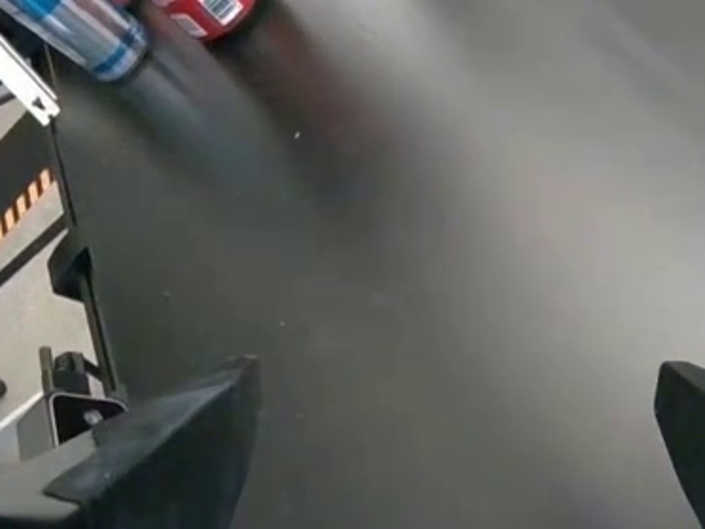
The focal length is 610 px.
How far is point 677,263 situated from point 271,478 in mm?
196

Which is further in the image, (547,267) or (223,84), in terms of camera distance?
(223,84)

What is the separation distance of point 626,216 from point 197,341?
22.6 cm

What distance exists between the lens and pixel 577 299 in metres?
0.235

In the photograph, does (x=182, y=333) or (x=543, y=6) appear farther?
(x=182, y=333)

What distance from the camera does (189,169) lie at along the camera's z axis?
39.8cm

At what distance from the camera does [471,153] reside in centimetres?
28.7

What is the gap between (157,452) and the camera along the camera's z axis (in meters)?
0.072

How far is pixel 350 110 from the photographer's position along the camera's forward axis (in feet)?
1.121

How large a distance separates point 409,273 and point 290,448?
9.7 cm

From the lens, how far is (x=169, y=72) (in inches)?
17.83

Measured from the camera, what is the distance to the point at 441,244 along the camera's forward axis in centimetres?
27.7

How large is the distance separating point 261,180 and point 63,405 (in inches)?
6.13

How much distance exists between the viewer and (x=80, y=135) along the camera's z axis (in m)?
0.488

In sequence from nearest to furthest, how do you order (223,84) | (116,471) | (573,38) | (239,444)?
(116,471) → (239,444) → (573,38) → (223,84)

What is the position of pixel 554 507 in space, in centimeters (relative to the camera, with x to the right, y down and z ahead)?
(7.2, 8.7, 21.1)

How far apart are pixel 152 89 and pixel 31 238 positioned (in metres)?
1.912

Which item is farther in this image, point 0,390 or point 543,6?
point 0,390

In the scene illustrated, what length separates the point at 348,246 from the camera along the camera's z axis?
0.306 metres

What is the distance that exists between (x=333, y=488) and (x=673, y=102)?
8.51 inches

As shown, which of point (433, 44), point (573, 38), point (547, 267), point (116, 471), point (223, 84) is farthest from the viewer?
point (223, 84)

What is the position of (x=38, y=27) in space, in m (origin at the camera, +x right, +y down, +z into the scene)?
(-0.211, -0.161, 0.430)

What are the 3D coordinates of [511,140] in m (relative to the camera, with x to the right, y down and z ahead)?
(0.074, -0.057, 0.278)
